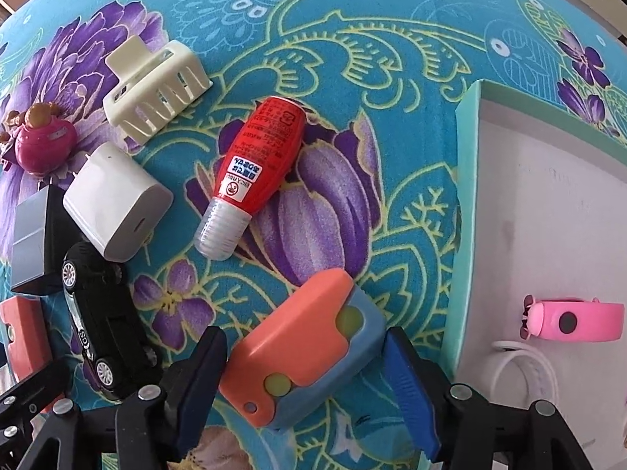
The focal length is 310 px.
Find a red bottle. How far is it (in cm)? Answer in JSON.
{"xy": [262, 154], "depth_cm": 11.9}
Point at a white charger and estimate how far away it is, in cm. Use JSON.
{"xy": [115, 201], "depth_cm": 11.2}
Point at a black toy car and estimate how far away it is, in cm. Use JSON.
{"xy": [120, 355], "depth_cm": 10.7}
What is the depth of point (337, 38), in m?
0.14
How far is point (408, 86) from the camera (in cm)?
13.7
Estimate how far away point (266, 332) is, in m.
0.11
